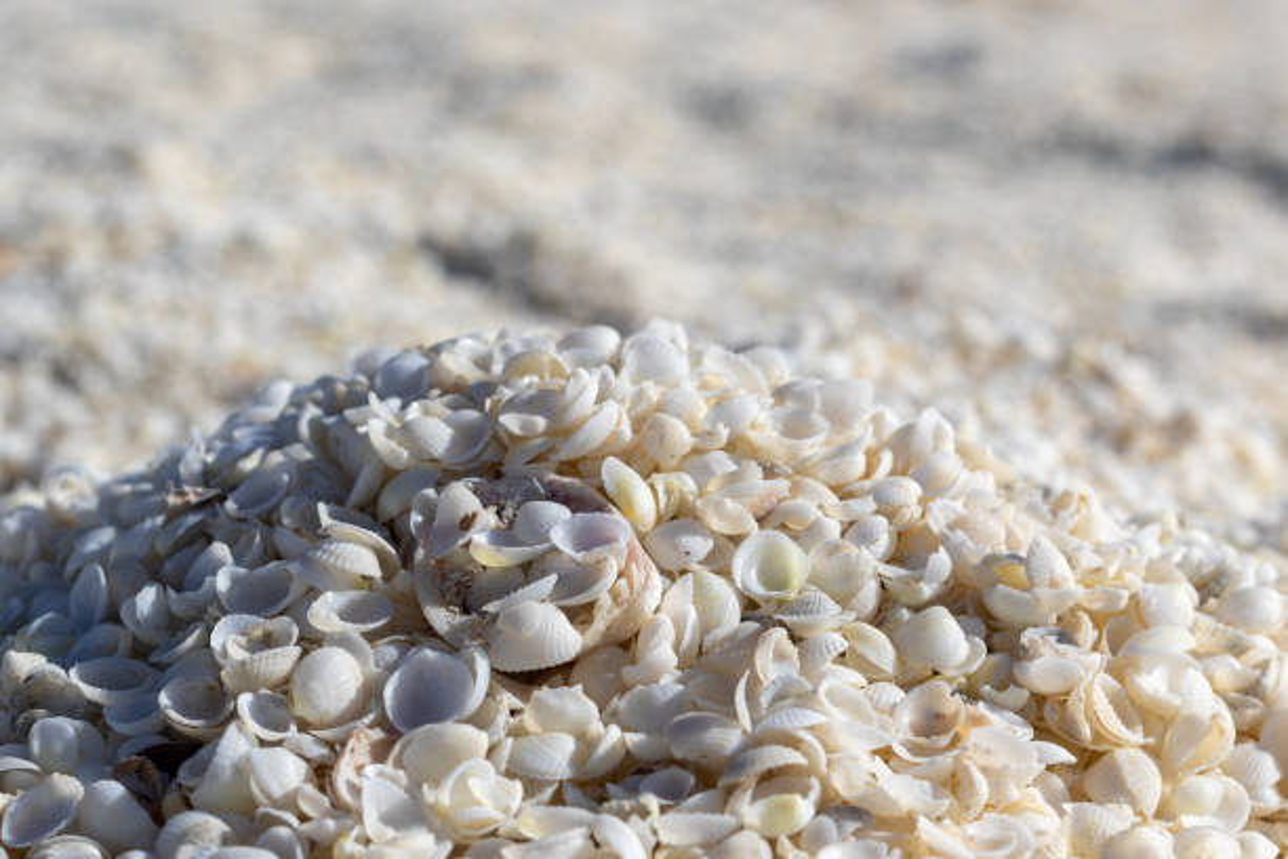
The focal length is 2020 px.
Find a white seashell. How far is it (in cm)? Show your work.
Location: (434, 689)
Opposite edges: (386, 704), (489, 672)
Apparent size = sqrt((489 - 386)**2 + (704 - 672)**2) = 108 px
True size ~ 1.2 cm
Distance from the camera = focal length * true size / apparent size = 2020 * 1.2 / 108 = 22.4 cm
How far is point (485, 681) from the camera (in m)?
0.224
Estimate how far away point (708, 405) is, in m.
0.261
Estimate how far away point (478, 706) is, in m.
0.224
